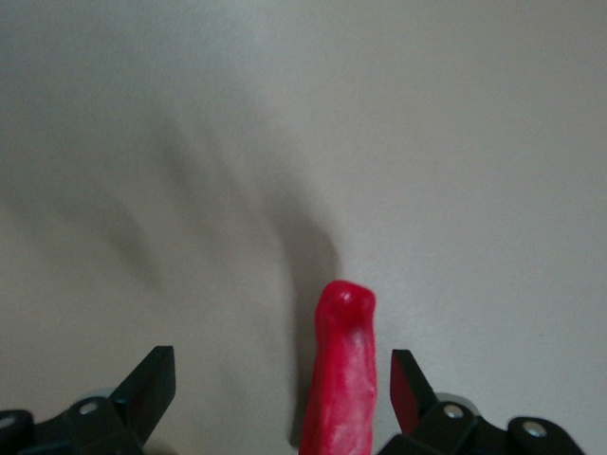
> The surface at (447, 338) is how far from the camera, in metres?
0.226 metres
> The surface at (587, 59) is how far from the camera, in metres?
0.204 metres
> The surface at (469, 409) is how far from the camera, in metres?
0.105 metres
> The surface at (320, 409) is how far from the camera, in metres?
0.183 metres
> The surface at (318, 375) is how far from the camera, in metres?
0.187 metres
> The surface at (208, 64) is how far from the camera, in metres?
0.185 metres
